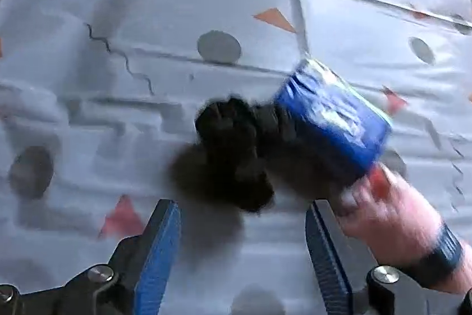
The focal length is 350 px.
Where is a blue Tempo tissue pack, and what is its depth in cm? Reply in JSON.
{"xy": [338, 125], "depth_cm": 19.6}
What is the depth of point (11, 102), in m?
0.18
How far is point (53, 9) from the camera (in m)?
0.22
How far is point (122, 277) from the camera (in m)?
0.07
